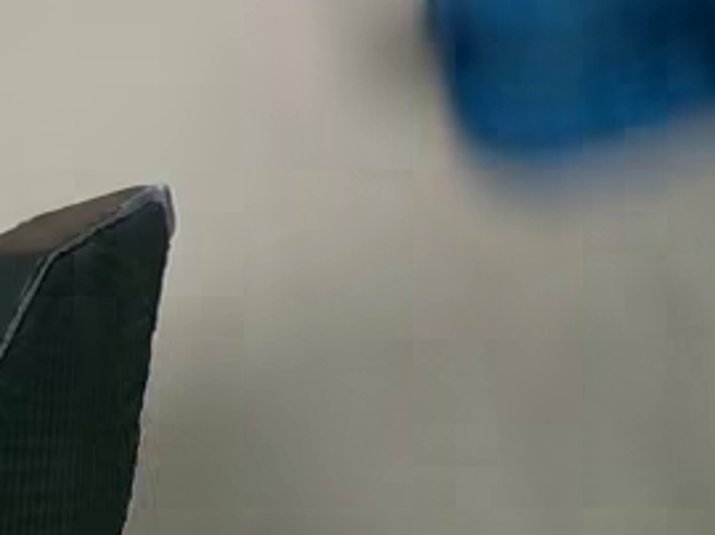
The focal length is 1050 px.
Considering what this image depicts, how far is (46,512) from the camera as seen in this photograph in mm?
74

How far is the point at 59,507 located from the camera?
0.077 meters

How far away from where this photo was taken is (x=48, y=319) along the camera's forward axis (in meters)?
0.075

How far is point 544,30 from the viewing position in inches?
6.45

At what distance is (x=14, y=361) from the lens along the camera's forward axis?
7.0cm
